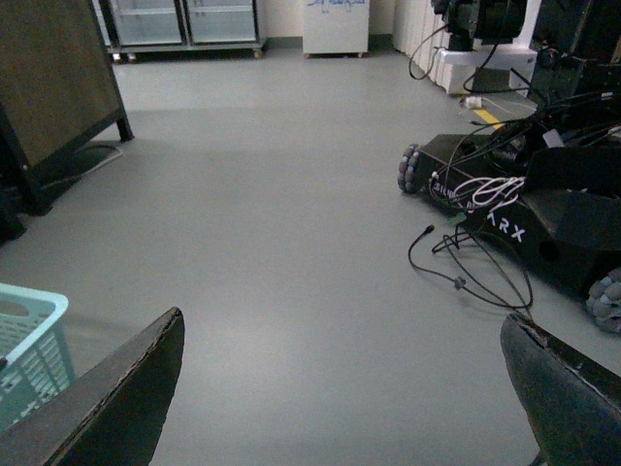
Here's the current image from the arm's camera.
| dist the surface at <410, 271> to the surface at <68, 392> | 885 mm |
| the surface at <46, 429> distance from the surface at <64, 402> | 6 mm |
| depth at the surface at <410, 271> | 907 mm |
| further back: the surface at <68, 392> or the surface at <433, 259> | The surface at <433, 259> |
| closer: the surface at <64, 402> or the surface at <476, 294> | The surface at <64, 402> |
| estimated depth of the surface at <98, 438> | 66 mm |
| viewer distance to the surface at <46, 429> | 61 mm |
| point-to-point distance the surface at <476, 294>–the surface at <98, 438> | 871 mm |
